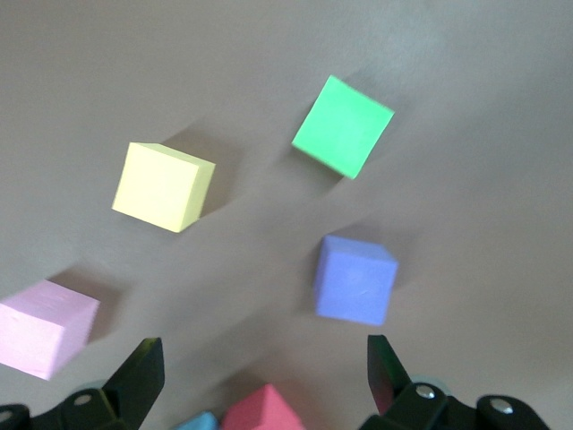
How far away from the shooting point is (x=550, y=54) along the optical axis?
1.044 ft

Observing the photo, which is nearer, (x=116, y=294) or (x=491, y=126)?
(x=491, y=126)

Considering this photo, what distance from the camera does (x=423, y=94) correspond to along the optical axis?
0.328 meters

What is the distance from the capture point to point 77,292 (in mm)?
376

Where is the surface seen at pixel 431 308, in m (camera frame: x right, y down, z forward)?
(0.151, 0.098, 0.365)

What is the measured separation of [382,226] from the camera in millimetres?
352

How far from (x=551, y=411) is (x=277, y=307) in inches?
12.80

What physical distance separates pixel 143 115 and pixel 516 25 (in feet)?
1.183

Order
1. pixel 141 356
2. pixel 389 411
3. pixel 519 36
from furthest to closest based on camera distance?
pixel 519 36
pixel 141 356
pixel 389 411

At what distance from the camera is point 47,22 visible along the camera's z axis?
32.8 centimetres

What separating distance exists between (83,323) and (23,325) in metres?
0.055

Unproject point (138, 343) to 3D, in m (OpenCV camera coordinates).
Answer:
(-0.167, 0.141, 0.383)

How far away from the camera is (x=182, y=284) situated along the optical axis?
36.9 cm

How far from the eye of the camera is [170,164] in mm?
285

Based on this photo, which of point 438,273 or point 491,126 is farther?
point 438,273

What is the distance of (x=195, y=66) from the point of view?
0.331 metres

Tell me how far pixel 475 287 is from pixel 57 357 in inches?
16.74

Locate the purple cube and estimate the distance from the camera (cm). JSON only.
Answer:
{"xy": [355, 280], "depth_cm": 30.0}
